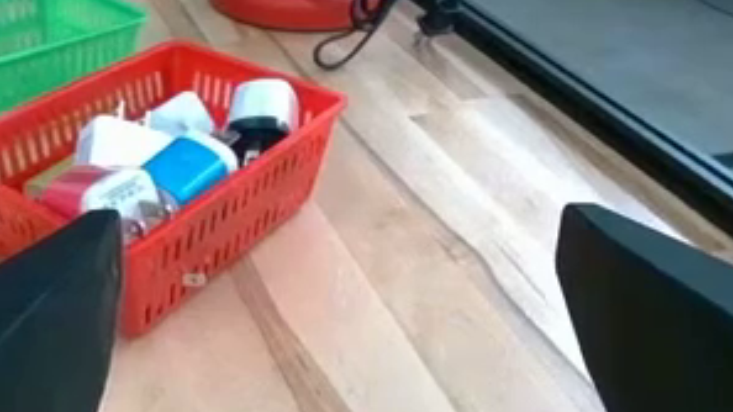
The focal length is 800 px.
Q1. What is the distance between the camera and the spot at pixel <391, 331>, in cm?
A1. Approximately 34 centimeters

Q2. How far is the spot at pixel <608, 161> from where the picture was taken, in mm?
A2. Approximately 469 millimeters

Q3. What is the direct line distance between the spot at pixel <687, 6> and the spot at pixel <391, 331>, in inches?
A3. Approximately 125 inches

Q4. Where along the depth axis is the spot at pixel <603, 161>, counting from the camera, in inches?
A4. Approximately 18 inches

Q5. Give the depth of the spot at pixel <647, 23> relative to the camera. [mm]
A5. Approximately 2962 millimeters

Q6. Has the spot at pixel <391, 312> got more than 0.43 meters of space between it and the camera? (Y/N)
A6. N

